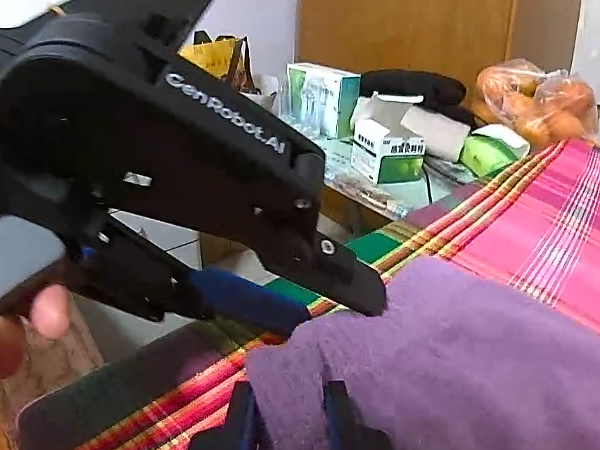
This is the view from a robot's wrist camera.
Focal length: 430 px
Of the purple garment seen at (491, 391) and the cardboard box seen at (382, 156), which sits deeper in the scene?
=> the cardboard box
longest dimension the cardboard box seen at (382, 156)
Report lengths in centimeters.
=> approx. 11.1 cm
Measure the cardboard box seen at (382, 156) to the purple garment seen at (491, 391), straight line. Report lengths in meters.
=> approx. 0.508 m
